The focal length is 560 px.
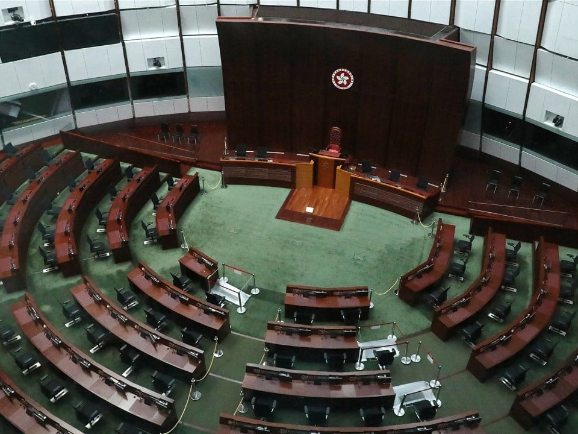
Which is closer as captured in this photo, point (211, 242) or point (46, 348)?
point (46, 348)

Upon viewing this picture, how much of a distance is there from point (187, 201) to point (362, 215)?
4410 mm

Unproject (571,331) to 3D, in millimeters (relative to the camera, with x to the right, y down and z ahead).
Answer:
(5452, 2217, 10711)

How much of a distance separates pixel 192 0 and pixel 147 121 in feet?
12.7

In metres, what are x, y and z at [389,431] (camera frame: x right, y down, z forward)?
(1.50, 3.20, 8.31)

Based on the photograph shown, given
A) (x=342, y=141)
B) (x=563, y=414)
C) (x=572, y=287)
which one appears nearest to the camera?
(x=563, y=414)

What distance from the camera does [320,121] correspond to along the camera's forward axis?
14865mm

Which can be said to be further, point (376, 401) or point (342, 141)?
point (342, 141)

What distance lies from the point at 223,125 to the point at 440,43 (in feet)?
23.9

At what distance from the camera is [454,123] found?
13410 mm

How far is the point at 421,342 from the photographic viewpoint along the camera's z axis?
10.5 metres

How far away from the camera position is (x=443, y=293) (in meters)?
10.9

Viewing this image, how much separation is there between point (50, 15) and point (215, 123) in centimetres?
534

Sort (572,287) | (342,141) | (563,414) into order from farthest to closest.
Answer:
(342,141) → (572,287) → (563,414)

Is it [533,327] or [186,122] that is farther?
[186,122]

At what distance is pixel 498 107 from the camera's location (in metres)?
14.2

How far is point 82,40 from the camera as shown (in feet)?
50.9

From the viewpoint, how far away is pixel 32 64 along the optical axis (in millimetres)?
15107

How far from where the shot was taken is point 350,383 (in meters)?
9.21

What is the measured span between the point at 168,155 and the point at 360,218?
565cm

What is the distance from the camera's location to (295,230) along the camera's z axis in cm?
1342

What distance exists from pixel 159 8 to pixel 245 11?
243 centimetres

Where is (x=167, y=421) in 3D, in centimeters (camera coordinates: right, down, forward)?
(-190, 321, 878)
